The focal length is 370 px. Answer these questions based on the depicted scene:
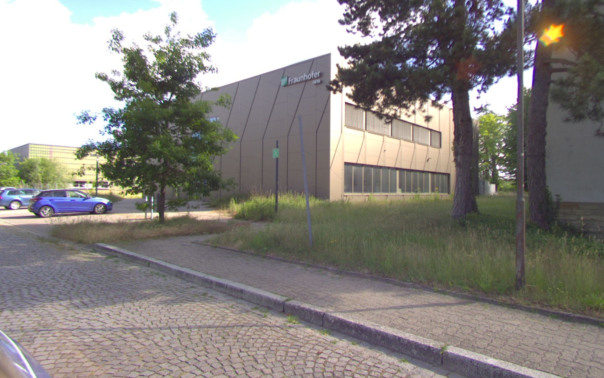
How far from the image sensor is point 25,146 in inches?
3200

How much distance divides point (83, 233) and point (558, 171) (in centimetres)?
1778

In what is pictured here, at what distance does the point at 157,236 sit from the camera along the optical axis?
1071 centimetres

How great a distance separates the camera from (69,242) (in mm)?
11153

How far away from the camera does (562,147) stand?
14907 millimetres

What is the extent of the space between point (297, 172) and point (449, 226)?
1563 cm

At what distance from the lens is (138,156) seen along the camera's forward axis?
13329 millimetres

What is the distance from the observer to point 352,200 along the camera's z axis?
25.3 m

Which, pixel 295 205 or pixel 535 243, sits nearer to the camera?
pixel 535 243

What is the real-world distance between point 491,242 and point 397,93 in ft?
14.8

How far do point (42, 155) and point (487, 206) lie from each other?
8920 cm

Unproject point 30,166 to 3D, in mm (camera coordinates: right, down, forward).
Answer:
(-48736, -3914, 67349)

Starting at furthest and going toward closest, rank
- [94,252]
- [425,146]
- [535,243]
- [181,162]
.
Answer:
[425,146] > [181,162] > [94,252] > [535,243]

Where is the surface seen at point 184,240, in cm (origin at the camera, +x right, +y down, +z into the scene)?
(-331, 138, 1046)

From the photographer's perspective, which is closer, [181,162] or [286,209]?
[181,162]

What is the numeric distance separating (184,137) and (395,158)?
20387 mm

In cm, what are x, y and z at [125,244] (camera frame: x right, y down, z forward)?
(-456, 138, 970)

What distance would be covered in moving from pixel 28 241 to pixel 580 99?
14.1m

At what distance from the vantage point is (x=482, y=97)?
8.48m

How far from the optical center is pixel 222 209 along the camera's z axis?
24.3 m

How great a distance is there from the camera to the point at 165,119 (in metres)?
12.4

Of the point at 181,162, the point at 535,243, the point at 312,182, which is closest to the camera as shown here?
the point at 535,243

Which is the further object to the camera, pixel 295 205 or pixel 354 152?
pixel 354 152
